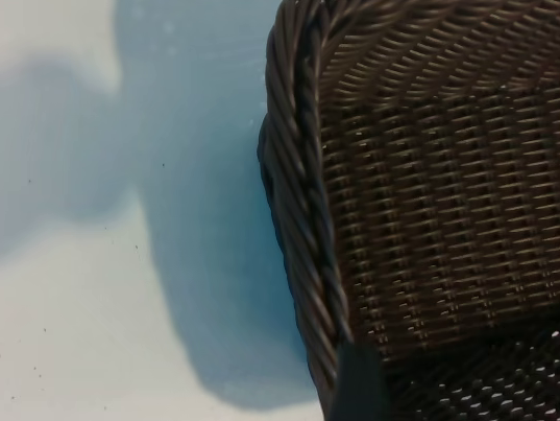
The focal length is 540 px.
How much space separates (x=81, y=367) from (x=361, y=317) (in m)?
0.070

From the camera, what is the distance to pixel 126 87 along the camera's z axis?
0.134 metres

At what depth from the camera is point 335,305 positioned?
106mm

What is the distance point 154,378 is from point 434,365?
74mm

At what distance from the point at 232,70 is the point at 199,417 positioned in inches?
3.53

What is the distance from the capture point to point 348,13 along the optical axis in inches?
4.19

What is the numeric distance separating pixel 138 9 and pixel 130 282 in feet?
0.226

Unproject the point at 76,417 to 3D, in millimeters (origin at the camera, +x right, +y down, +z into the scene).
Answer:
(-47, 48, 128)

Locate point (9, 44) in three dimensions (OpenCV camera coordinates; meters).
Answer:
(-0.063, -0.039, 0.126)

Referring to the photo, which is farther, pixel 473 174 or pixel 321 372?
pixel 473 174

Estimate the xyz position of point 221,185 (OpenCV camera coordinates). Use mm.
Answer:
(-15, -7, 141)

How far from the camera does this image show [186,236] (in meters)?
0.137

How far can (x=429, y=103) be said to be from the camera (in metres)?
0.148

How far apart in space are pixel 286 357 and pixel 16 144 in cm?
8.5

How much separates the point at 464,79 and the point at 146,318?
4.05 inches

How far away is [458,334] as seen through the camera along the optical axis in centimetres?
15.1

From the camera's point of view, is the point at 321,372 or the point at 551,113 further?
the point at 551,113

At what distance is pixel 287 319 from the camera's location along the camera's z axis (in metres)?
0.145

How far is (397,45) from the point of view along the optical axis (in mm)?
123

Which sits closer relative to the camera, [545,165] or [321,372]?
[321,372]

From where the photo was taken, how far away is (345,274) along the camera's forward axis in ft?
0.470
